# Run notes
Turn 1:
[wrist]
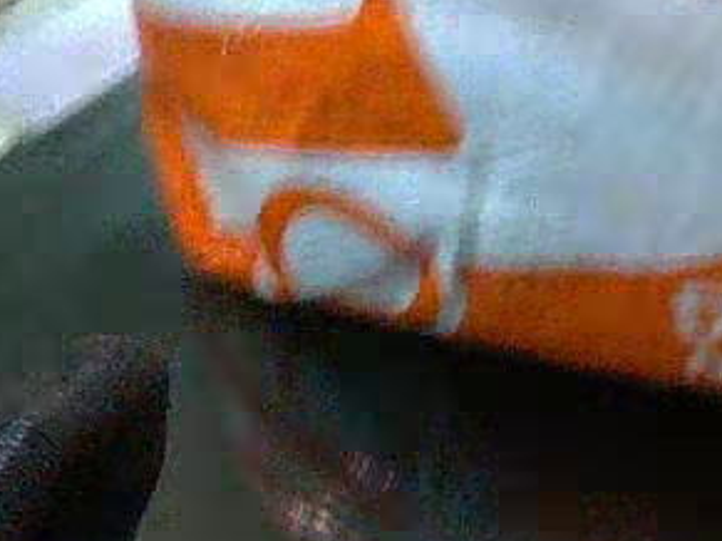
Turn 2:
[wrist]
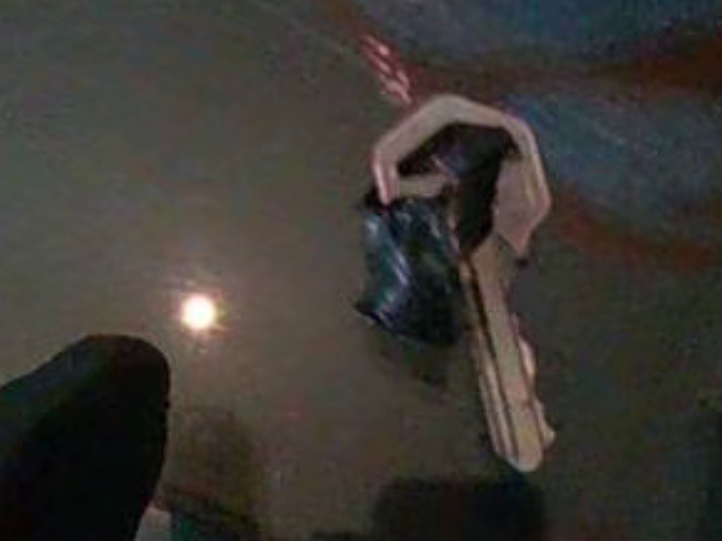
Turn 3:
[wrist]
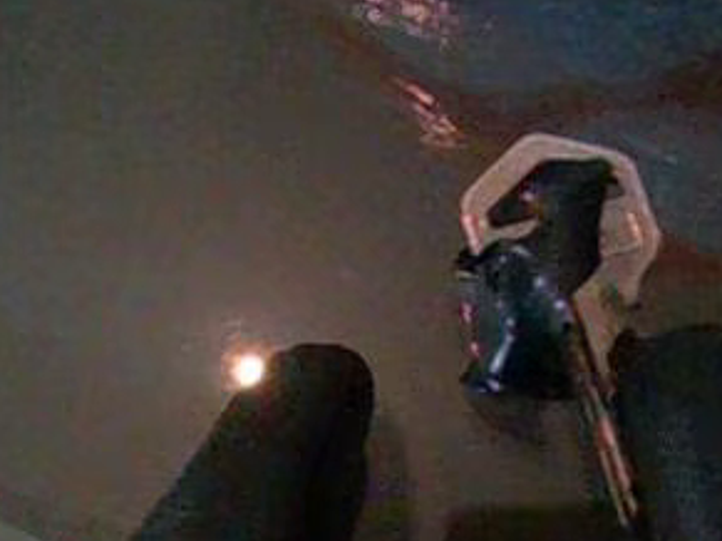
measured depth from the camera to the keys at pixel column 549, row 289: 0.102 meters
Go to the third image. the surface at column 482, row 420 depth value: 0.120 meters
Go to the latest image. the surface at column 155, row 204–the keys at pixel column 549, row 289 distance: 0.063 meters
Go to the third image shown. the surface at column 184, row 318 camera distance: 0.135 meters
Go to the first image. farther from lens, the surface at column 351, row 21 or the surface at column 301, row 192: the surface at column 301, row 192
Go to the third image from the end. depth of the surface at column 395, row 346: 0.294 meters
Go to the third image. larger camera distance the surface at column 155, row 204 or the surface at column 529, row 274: the surface at column 155, row 204
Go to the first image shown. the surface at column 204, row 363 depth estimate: 0.293 meters
